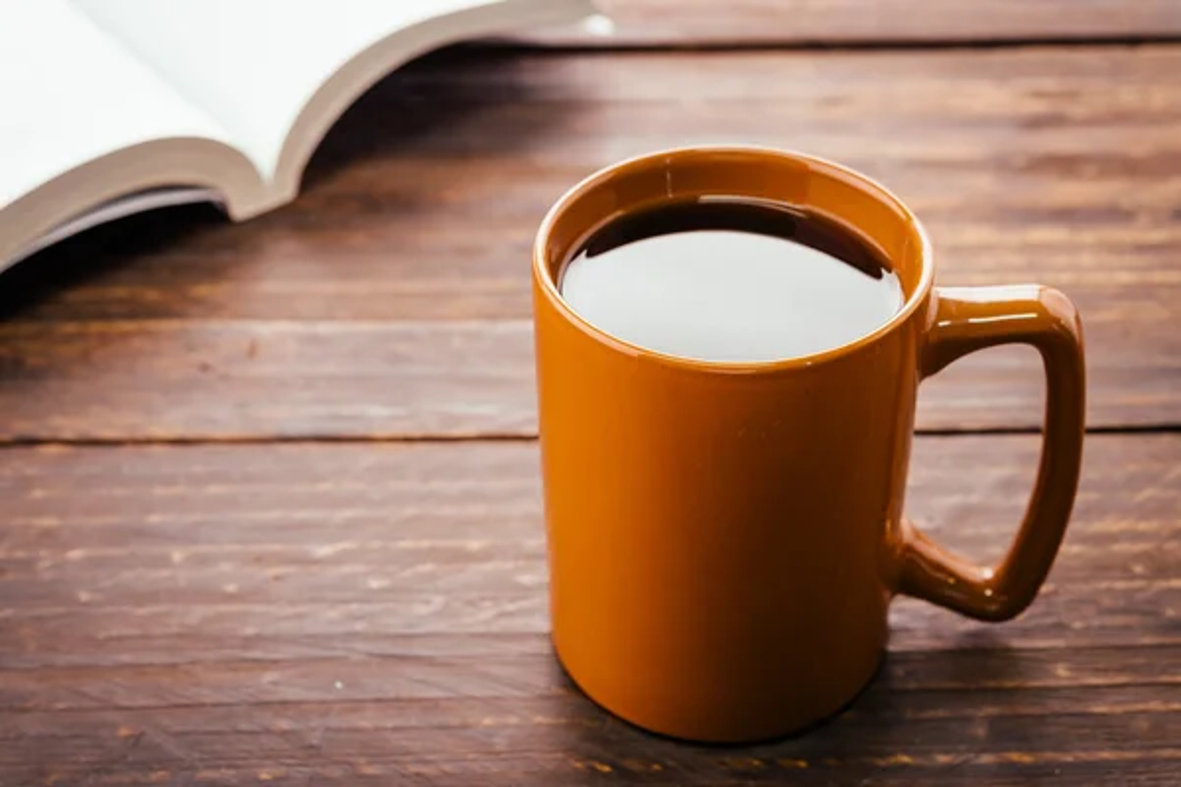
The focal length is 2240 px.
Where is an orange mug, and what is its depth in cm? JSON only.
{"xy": [764, 473], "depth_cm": 45.0}
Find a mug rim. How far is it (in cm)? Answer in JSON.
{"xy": [707, 363], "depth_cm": 43.7}
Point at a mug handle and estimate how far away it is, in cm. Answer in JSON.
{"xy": [1059, 447], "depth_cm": 48.3}
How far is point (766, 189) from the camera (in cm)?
49.8
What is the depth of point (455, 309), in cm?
62.6
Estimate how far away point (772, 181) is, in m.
0.496
